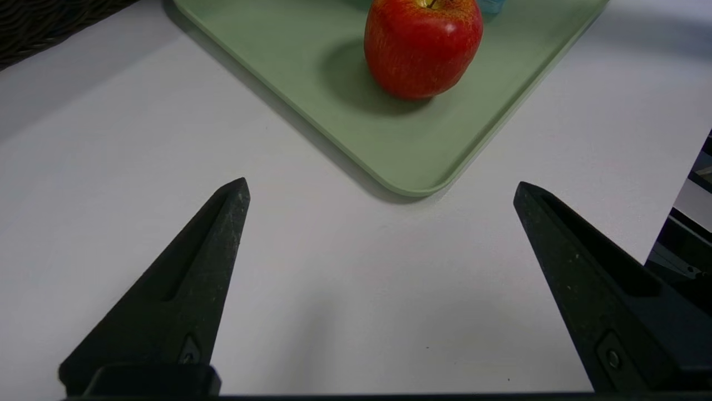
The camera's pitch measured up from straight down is 25 degrees.
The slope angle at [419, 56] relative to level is 73 degrees.
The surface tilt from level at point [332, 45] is 1 degree.
